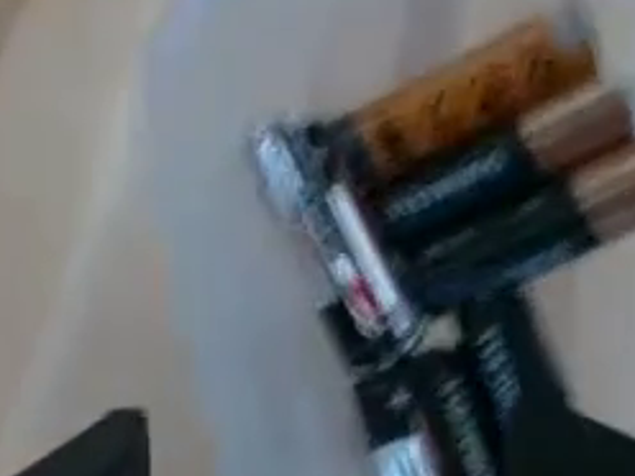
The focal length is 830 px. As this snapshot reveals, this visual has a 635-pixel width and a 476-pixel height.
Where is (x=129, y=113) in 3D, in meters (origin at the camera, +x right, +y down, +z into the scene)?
(-0.047, -0.031, 0.206)

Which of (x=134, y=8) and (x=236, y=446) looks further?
(x=134, y=8)

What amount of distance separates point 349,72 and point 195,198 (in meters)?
0.063

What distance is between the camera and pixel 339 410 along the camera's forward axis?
0.197m

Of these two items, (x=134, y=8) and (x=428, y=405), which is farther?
(x=134, y=8)

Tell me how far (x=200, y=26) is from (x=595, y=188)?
4.67 inches

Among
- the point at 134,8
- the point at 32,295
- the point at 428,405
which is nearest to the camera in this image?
the point at 428,405

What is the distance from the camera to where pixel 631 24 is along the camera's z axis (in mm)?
292

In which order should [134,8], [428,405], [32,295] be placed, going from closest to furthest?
[428,405]
[32,295]
[134,8]

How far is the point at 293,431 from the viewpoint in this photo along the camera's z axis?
0.191 meters

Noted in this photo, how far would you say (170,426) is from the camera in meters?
0.180

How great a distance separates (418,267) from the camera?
6.23 inches

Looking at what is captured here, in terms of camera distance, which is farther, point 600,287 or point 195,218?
point 600,287

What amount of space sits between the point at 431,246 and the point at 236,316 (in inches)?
2.33

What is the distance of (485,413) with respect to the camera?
0.150 meters

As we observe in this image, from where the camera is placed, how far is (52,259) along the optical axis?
0.602ft

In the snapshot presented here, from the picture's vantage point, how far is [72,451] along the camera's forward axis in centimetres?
8.3

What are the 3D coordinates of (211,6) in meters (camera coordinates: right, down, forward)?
(-0.029, -0.062, 0.228)

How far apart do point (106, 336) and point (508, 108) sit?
9.7 cm

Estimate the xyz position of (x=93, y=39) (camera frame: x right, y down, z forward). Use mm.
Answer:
(-57, -50, 209)

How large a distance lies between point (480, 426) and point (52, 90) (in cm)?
12.7

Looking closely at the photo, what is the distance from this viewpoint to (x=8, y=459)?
164 mm

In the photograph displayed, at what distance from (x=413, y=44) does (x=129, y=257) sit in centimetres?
11.1
